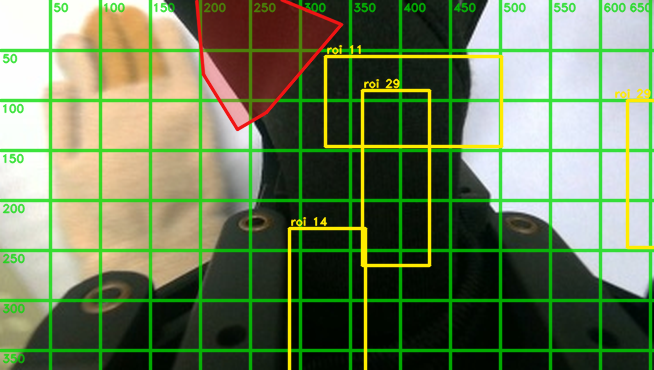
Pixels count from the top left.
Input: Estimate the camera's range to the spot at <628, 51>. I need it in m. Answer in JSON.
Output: {"result_m": 0.227}
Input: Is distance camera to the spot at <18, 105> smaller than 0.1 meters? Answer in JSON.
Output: {"result": false}
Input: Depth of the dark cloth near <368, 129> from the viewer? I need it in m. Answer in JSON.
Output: {"result_m": 0.070}
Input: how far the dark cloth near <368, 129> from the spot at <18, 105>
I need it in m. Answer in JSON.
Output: {"result_m": 0.246}
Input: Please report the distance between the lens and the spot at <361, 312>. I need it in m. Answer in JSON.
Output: {"result_m": 0.073}
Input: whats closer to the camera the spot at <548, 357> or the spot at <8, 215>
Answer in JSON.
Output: {"result": "spot at <548, 357>"}
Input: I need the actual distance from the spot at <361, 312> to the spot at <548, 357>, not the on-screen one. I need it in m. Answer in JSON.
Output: {"result_m": 0.032}
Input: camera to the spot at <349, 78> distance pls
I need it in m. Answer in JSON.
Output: {"result_m": 0.071}
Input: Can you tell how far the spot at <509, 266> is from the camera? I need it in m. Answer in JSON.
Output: {"result_m": 0.067}
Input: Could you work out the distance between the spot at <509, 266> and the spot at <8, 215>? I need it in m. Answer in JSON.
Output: {"result_m": 0.247}
